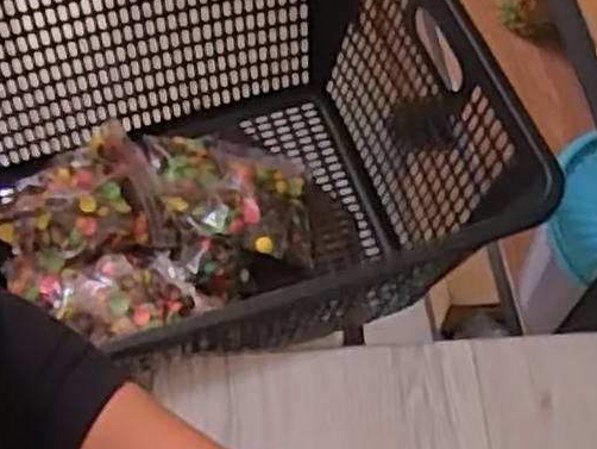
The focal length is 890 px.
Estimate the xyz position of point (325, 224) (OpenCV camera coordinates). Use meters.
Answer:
(0.029, -0.002, 1.080)

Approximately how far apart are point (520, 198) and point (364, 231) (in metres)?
0.344

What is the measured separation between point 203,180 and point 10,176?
0.234m

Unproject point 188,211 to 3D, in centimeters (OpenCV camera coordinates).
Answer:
(-12.5, -1.6, 100.5)

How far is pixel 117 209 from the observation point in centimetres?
99.2

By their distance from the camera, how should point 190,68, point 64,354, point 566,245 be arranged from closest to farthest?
point 64,354
point 566,245
point 190,68

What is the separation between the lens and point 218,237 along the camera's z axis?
98.3cm

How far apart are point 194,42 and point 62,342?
2.153ft

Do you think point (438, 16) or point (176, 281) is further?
point (176, 281)

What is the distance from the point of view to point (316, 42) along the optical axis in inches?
42.31

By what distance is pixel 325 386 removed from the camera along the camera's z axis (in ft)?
2.280

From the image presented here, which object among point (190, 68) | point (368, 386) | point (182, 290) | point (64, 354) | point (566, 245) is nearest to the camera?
point (64, 354)

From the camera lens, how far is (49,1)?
89.6 centimetres

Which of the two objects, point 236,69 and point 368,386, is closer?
point 368,386

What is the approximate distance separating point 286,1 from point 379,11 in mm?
120

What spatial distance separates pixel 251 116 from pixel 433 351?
50.2 cm

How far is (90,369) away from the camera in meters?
0.430

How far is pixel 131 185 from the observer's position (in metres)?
1.016

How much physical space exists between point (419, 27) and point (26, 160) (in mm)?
485

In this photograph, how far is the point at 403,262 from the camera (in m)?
0.717

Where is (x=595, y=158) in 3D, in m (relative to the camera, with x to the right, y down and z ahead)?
(0.281, -0.066, 0.894)

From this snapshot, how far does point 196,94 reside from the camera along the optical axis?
109.9 cm

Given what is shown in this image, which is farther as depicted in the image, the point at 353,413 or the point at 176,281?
the point at 176,281
